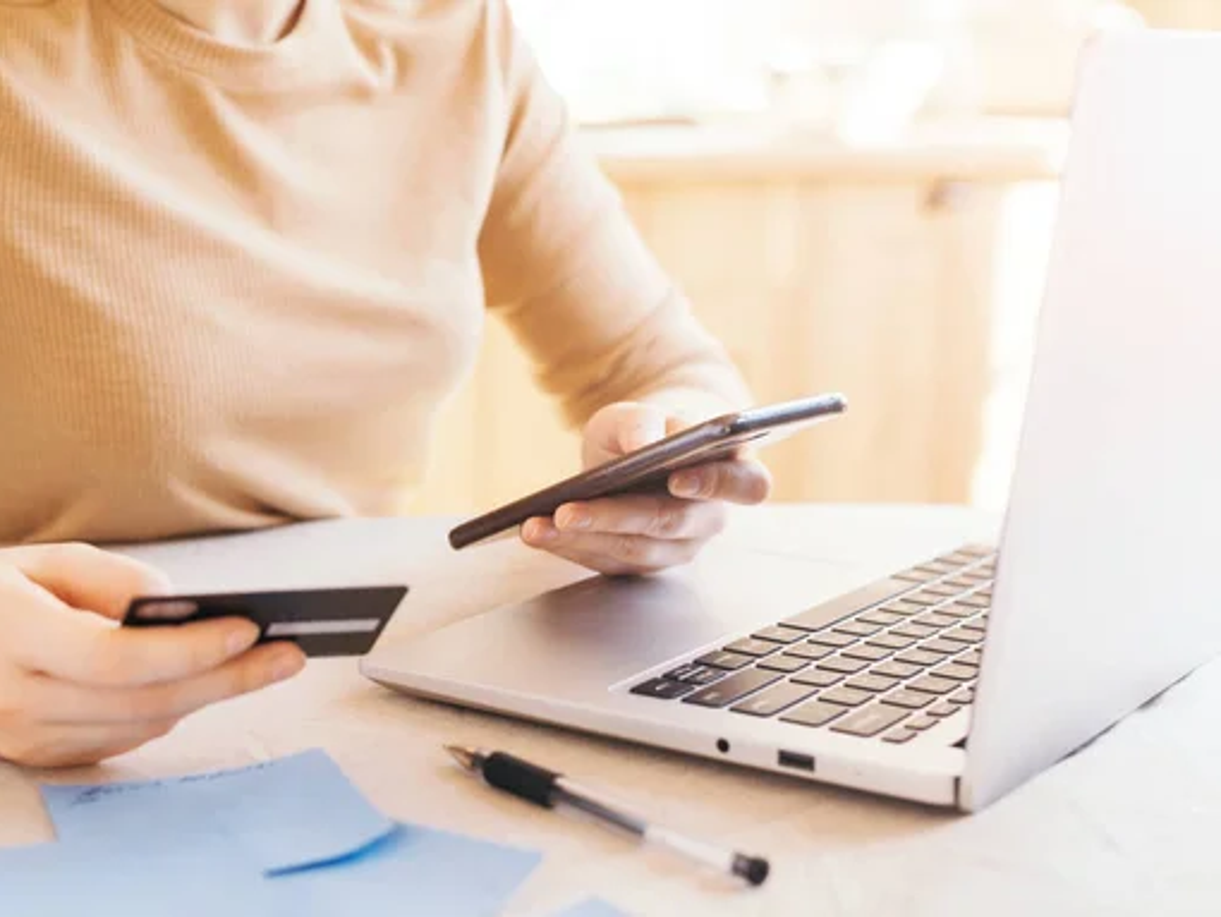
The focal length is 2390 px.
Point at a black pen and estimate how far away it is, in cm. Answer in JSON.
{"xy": [597, 808], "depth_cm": 71.1}
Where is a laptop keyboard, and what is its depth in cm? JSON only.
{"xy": [855, 657], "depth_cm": 81.7}
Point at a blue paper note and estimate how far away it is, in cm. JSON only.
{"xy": [233, 808], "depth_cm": 72.0}
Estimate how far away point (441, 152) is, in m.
1.19
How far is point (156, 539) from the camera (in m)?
1.09
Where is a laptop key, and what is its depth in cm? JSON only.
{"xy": [848, 604], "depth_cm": 89.6}
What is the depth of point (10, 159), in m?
0.99
